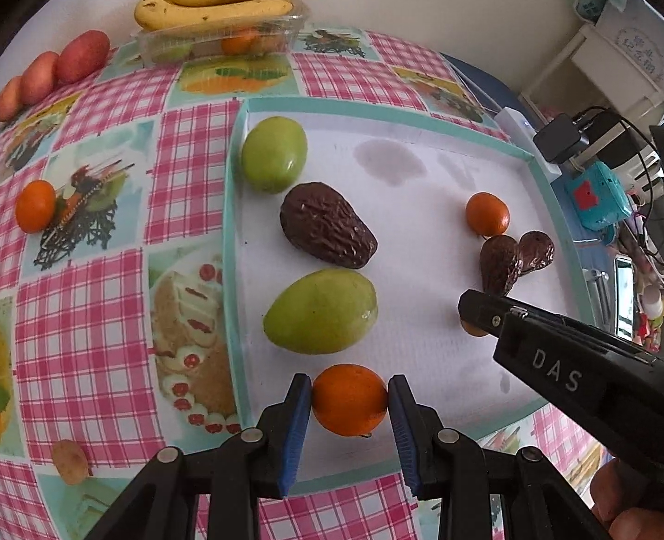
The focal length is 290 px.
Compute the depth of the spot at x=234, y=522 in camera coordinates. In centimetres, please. 3.9 cm, roughly.
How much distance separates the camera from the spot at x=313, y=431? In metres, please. Close to 0.129 m.
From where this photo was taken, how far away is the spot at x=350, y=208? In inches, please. It's roughly 5.8 in from the lens.
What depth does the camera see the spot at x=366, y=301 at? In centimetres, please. 12.4 cm or so.
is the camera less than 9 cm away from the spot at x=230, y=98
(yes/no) no
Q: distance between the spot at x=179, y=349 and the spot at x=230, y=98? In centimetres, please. I'd say 19.6 cm.
